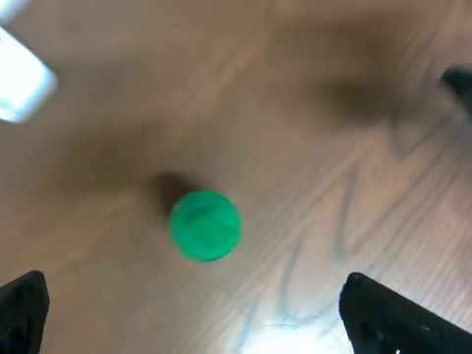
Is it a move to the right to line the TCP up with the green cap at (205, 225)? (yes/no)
Yes
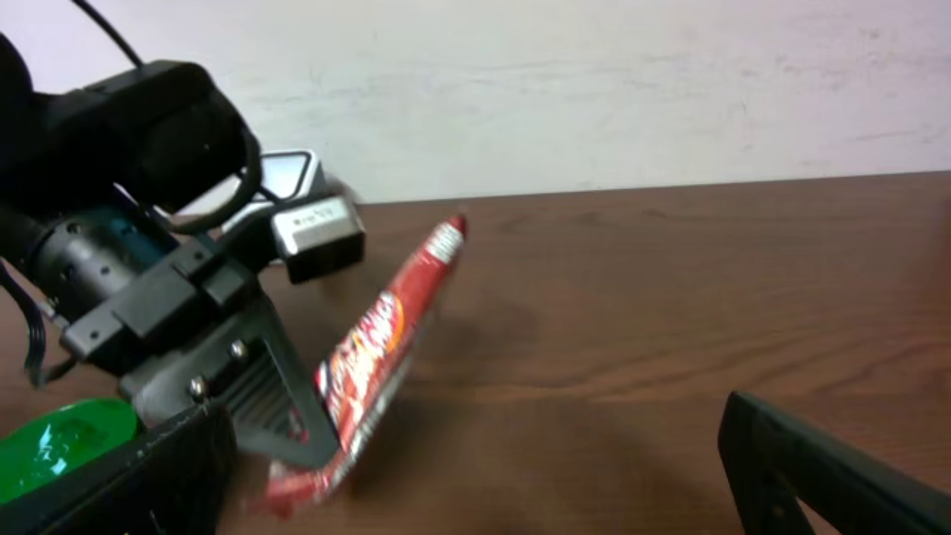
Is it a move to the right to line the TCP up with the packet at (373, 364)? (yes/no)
No
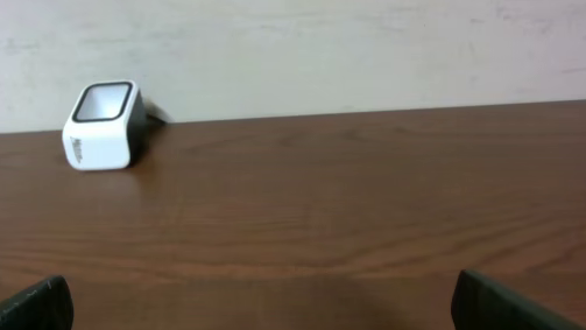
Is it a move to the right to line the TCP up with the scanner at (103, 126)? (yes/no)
No
